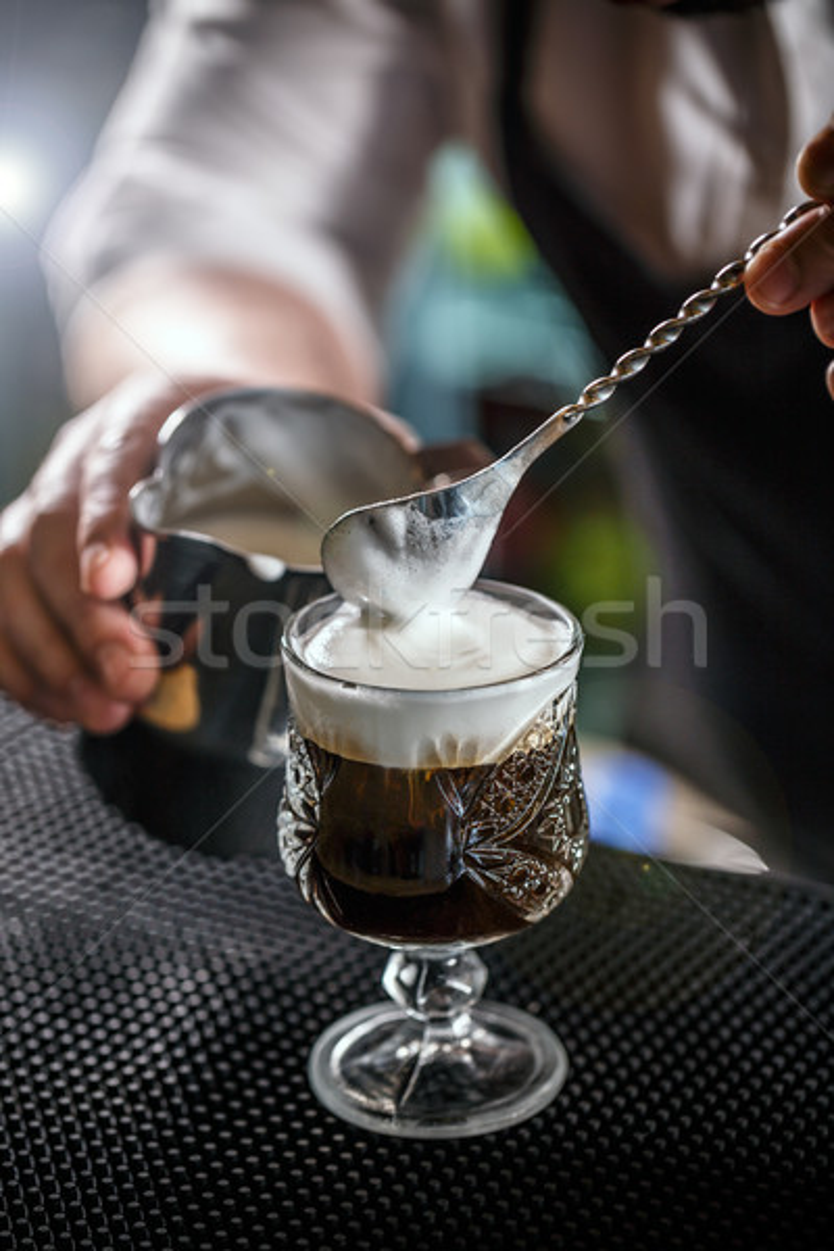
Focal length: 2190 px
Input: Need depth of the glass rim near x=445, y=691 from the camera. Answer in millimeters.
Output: 516 mm
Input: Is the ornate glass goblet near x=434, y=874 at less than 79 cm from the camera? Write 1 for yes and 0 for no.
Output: 1
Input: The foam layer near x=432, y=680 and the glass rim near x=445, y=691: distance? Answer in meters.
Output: 0.015 m
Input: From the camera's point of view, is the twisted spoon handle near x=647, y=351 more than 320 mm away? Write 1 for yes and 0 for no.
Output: 1
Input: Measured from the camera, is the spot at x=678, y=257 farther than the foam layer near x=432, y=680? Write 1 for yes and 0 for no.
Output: 1
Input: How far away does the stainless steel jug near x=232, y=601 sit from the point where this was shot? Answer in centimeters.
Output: 60.1 cm
